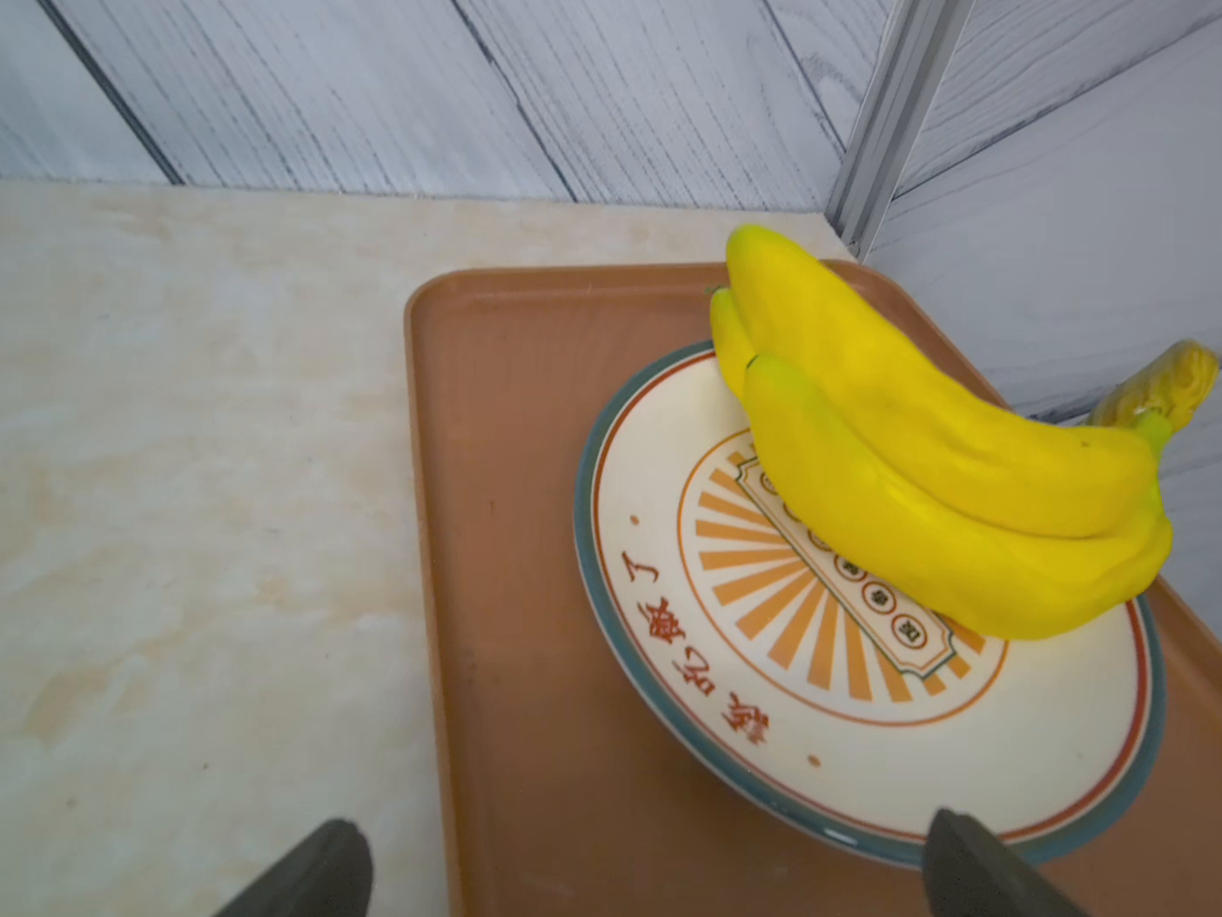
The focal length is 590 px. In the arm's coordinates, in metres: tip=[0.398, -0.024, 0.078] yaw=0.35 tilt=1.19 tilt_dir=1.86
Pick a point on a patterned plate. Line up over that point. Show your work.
Patterned plate: pixel (730, 715)
Going straight down, the gripper lands at: (619, 886)
Error right in the picture ≈ 0.025 m
Error up in the picture ≈ 0.033 m
Picture right, in the arm's axes = (cos(yaw), sin(yaw)) = (cos(0.35), sin(0.35)) = (0.939, 0.343)
Picture up, in the arm's axes = (-sin(yaw), cos(yaw)) = (-0.343, 0.939)
Move = error right · picture right + error up · picture up = 0.025 · (0.939, 0.343) + 0.033 · (-0.343, 0.939) = (0.012, 0.040) m
Target = tip + move = (0.398, -0.024) + (0.012, 0.040) = (0.410, 0.016) m
Length of the move = √(0.012² + 0.040²) = 0.042 m
Lined up before the move (within 0.02 m)? 0.042 ≥ 0.02, so no
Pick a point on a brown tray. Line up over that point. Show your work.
Brown tray: pixel (553, 843)
Going straight down, the gripper lands at: (619, 886)
Error right in the picture ≈ -0.018 m
Error up in the picture ≈ 0.007 m
Picture right, in the arm's axes = (cos(yaw), sin(yaw)) = (cos(0.35), sin(0.35)) = (0.939, 0.343)
Picture up, in the arm's axes = (-sin(yaw), cos(yaw)) = (-0.343, 0.939)
Move = error right · picture right + error up · picture up = -0.018 · (0.939, 0.343) + 0.007 · (-0.343, 0.939) = (-0.019, 0.000) m
Target = tip + move = (0.398, -0.024) + (-0.019, 0.000) = (0.379, -0.024) m
Length of the move = √((-0.019)² + 0.000²) = 0.019 m
Lined up before the move (within 0.02 m)? 0.019 < 0.02, so yes
